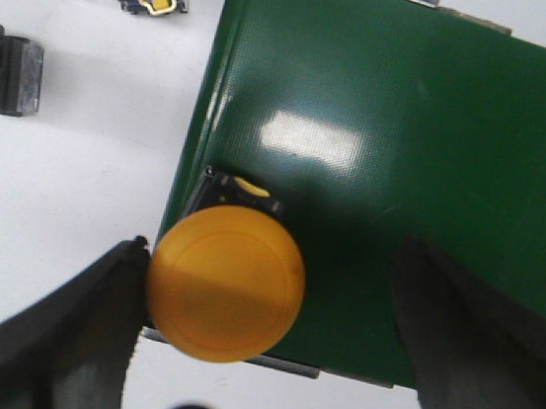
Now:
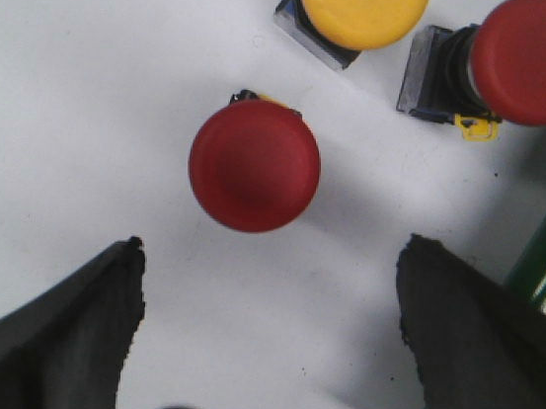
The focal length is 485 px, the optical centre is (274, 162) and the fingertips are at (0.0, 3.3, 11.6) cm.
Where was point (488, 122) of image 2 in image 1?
out of view
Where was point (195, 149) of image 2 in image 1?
out of view
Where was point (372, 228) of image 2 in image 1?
[143, 122]
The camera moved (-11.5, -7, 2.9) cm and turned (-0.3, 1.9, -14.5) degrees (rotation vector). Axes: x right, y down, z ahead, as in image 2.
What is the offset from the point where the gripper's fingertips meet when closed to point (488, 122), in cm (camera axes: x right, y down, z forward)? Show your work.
Same point in image 1: out of view, so can't triangulate
Estimated depth ≈ 18.5 cm
Right of the camera = (x - centre x) * depth / focal length = (488 - 274) * 18.5 / 485 = 8.2 cm
Down from the camera = (y - centre y) * depth / focal length = (122 - 162) * 18.5 / 485 = -1.5 cm
From the fingertips = (right, down, depth) - fingertips = (8.2, -1.5, 18.5) - (0.0, 3.3, 11.6) = (8.2, -4.8, 6.9) cm
Between the fingers? no
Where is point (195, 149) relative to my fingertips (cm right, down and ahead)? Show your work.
Same point in image 1: out of view, so can't triangulate
Estimated depth ≈ 13.9 cm
Right of the camera = (x - centre x) * depth / focal length = (195 - 274) * 13.9 / 485 = -2.3 cm
Down from the camera = (y - centre y) * depth / focal length = (149 - 162) * 13.9 / 485 = -0.4 cm
From the fingertips = (right, down, depth) - fingertips = (-2.3, -0.4, 13.9) - (0.0, 3.3, 11.6) = (-2.3, -3.7, 2.3) cm
Between the fingers? no
